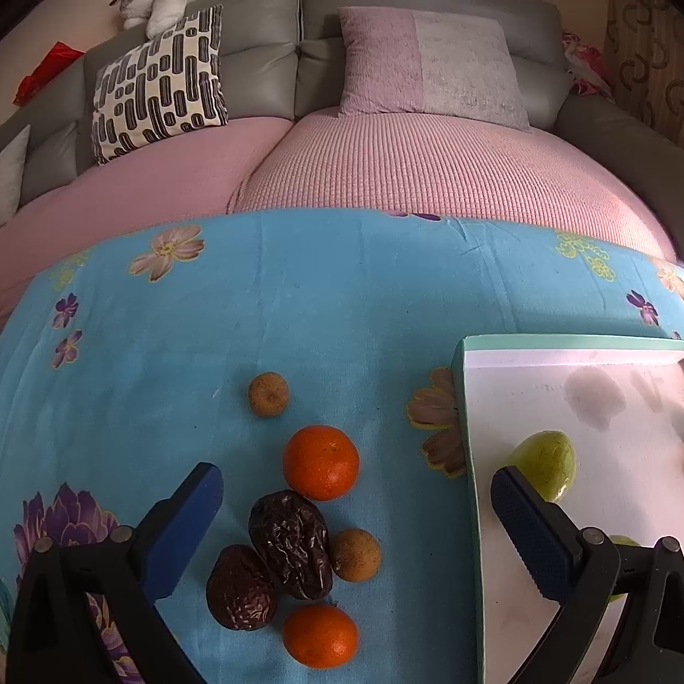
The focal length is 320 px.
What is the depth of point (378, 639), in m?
0.12
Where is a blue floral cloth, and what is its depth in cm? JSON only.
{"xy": [125, 359], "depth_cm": 21.2}
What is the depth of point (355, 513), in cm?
16.0
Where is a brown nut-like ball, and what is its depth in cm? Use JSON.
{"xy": [268, 393], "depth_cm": 17.9}
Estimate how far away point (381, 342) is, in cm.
21.6
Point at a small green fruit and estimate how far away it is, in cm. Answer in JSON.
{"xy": [546, 459], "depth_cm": 13.3}
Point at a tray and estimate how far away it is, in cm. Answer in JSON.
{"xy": [505, 388], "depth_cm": 19.2}
